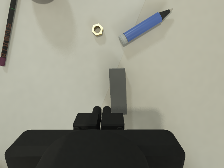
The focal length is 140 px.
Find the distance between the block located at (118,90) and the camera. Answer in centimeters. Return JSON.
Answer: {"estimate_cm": 22.8}
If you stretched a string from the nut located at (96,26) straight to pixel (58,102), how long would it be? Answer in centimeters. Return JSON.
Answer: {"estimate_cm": 14.7}
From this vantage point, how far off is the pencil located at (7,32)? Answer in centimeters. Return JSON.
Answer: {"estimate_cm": 22.1}
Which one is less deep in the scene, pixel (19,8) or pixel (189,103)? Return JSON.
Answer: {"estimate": "pixel (19,8)"}
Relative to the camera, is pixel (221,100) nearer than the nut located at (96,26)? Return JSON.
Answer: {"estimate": false}
